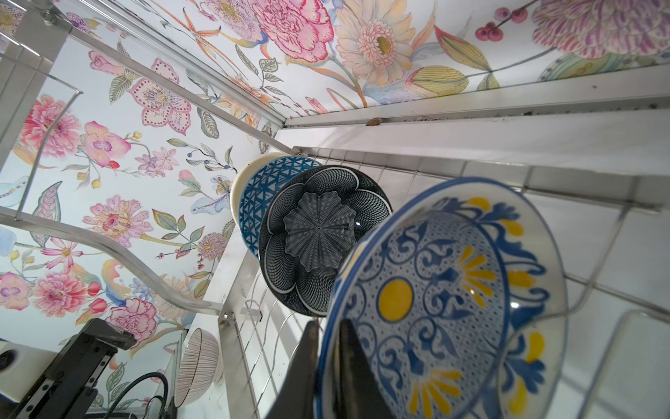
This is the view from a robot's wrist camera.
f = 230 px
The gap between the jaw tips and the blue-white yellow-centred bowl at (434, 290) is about 7.9 centimetres.
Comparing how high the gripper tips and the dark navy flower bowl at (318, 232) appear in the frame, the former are lower.
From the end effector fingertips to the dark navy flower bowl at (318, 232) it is 13.3 centimetres.
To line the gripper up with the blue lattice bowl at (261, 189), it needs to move 6.2 centimetres to the left.
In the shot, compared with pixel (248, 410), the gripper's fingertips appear higher.
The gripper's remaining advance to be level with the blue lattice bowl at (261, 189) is 15.1 centimetres.
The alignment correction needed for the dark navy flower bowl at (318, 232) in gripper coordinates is 0.5 centimetres to the left and 4.1 centimetres down.
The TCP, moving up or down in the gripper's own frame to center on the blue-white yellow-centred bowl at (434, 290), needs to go 2.0 centimetres down.
